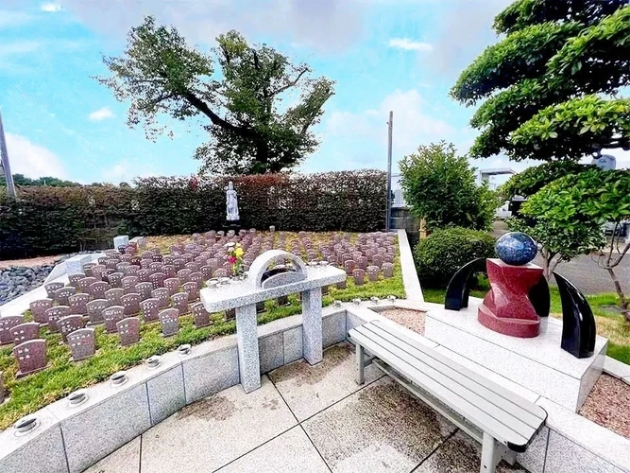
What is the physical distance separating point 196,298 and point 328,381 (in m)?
2.84

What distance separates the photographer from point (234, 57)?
17078 mm

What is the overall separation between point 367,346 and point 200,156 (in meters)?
19.3

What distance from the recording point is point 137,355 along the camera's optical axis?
3.05m

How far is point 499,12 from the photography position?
176 inches

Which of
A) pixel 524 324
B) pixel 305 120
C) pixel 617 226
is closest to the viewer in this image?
pixel 524 324

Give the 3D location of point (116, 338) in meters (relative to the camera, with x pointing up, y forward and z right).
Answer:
(-1.37, 3.68, -2.68)

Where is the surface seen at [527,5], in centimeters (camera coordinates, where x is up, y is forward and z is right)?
(337, 398, 310)

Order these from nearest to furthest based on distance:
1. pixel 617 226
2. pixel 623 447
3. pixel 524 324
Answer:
pixel 623 447, pixel 524 324, pixel 617 226

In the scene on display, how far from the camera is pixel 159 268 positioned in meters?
5.82

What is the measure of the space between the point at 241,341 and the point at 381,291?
9.04ft

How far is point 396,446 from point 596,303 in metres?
5.93

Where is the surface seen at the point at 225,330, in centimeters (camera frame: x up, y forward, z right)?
(-122, 354, -117)

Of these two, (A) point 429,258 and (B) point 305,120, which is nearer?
(A) point 429,258

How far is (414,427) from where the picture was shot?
2.63 m

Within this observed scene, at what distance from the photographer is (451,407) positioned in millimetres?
2129

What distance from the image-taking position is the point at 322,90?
59.6 feet

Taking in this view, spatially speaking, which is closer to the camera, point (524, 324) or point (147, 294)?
point (524, 324)

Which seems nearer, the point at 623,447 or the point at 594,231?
the point at 623,447

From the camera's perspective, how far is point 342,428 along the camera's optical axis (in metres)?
2.64

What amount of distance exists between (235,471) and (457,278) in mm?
3050

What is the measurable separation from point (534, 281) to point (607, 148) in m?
2.33

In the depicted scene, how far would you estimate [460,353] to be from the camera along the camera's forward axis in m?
3.09
